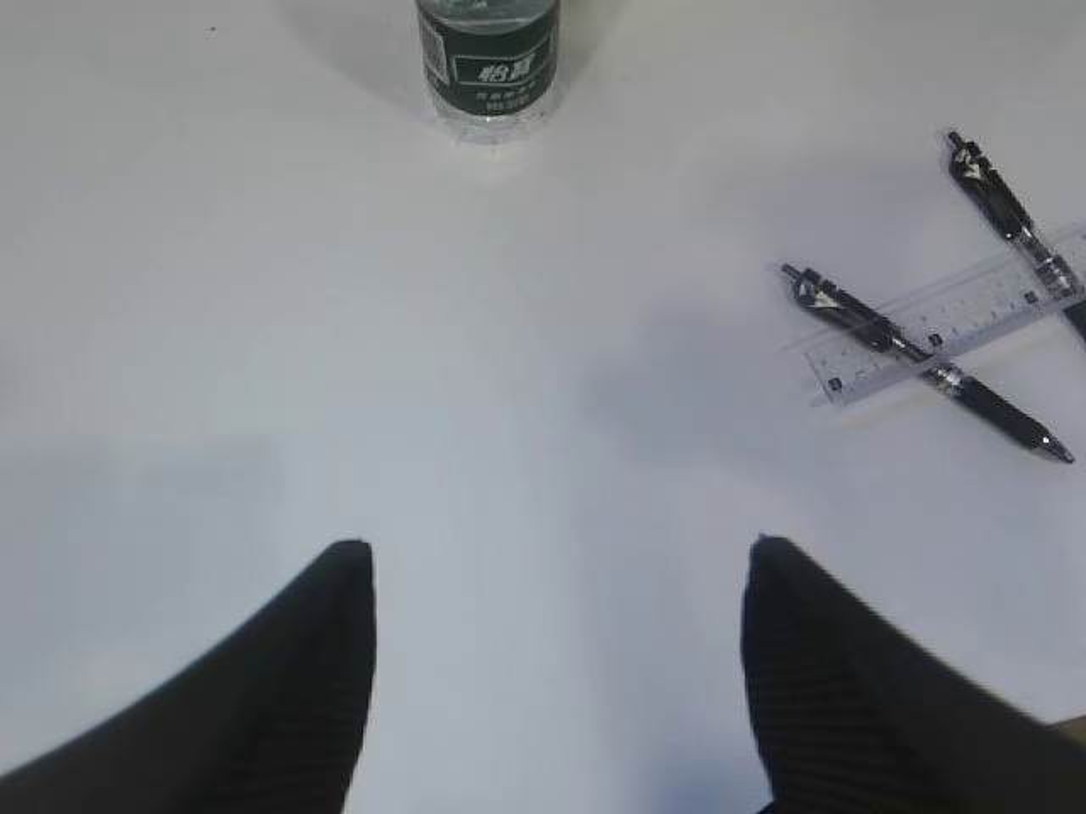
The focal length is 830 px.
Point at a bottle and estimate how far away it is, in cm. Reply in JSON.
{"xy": [489, 60], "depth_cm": 33.2}
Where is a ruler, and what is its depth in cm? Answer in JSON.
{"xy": [968, 314], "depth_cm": 38.3}
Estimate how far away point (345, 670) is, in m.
0.103
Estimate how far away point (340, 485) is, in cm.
35.0
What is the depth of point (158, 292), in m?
0.369
